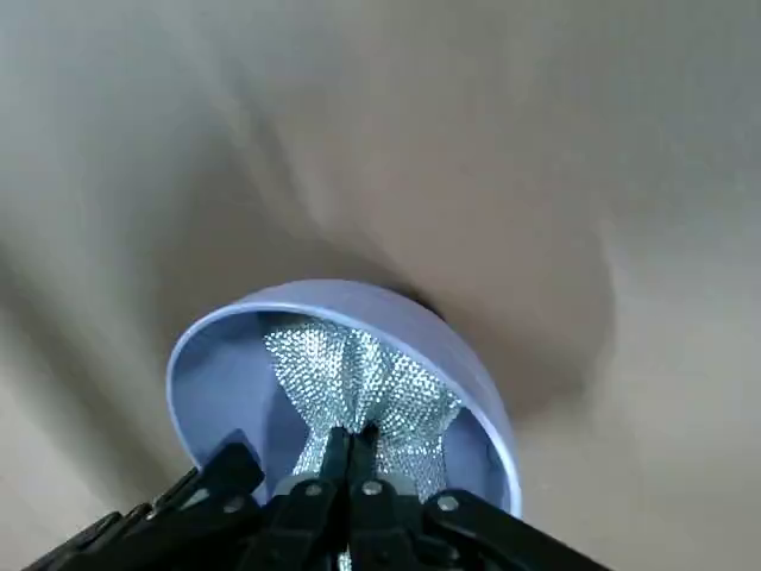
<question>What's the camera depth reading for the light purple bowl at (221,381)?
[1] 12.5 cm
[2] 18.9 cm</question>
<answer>[2] 18.9 cm</answer>
